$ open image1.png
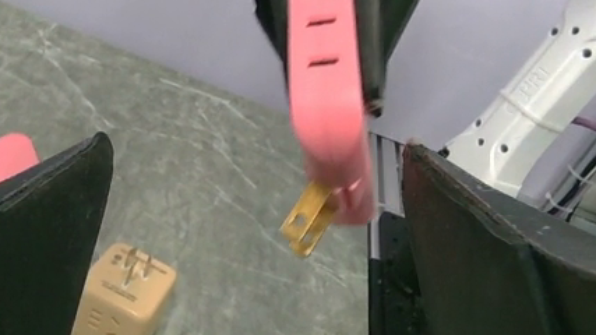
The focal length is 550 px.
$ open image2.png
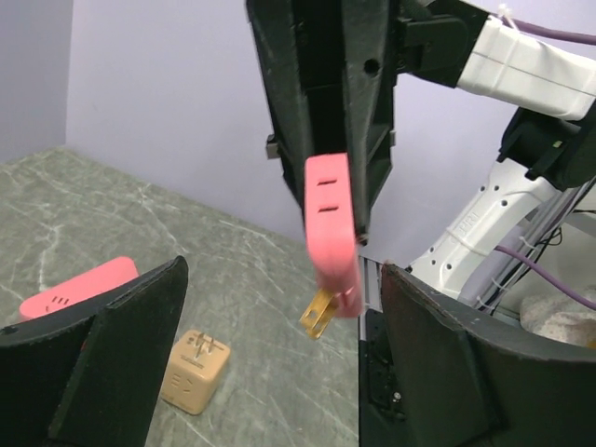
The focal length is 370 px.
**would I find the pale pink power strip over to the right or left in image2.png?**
Left

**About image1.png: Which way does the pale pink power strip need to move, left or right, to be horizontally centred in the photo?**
Right

